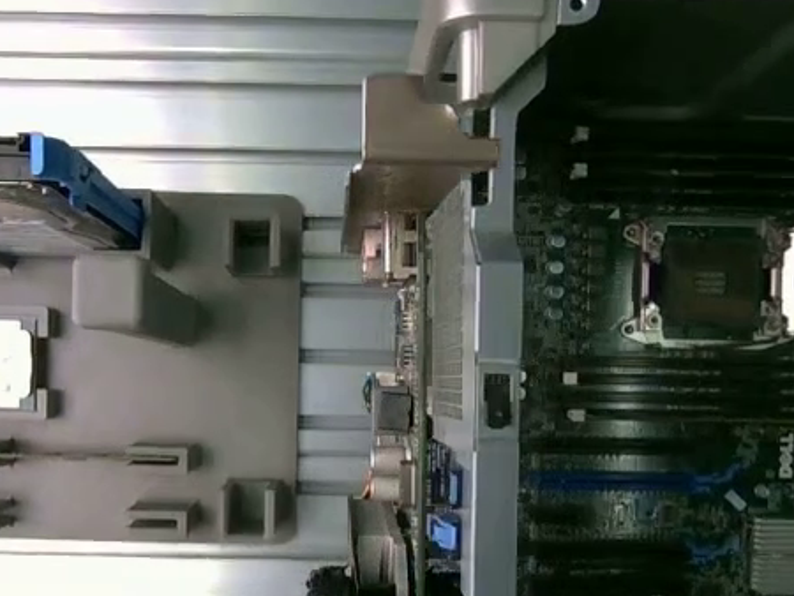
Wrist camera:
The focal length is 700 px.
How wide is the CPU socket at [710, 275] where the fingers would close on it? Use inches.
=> 3 in
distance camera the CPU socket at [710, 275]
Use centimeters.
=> 40 cm
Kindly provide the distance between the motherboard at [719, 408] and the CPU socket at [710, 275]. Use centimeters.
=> 8 cm
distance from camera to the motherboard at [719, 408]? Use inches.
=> 16 in
